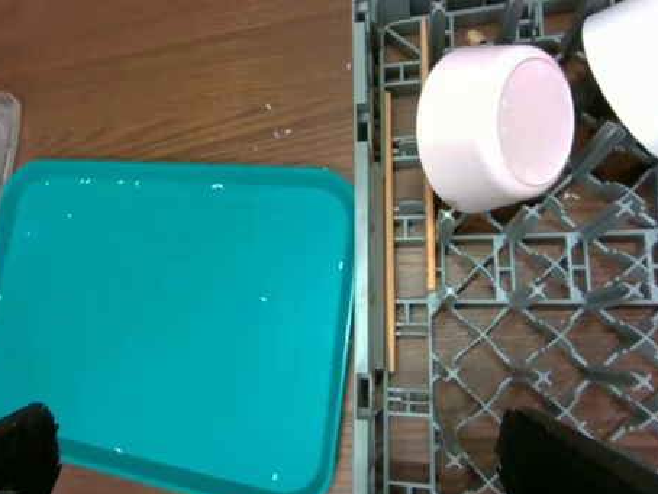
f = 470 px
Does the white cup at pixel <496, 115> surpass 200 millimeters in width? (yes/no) No
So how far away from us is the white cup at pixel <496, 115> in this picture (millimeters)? 283 millimeters
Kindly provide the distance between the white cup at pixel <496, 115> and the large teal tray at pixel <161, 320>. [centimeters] 34 centimeters
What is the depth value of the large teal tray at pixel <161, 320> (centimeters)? 46 centimeters
